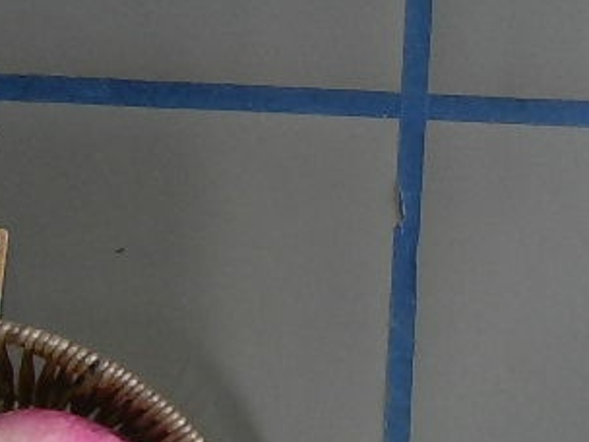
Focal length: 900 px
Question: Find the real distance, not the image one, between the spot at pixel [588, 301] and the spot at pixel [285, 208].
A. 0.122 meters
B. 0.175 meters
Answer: A. 0.122 meters

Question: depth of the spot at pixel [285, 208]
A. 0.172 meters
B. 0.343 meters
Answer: B. 0.343 meters

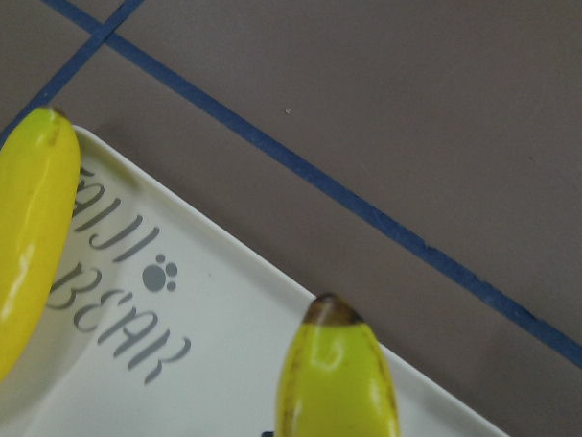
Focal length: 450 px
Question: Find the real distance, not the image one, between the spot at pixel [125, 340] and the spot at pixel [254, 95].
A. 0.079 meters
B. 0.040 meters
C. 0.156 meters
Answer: C. 0.156 meters

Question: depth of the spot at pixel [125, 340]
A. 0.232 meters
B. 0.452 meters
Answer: A. 0.232 meters

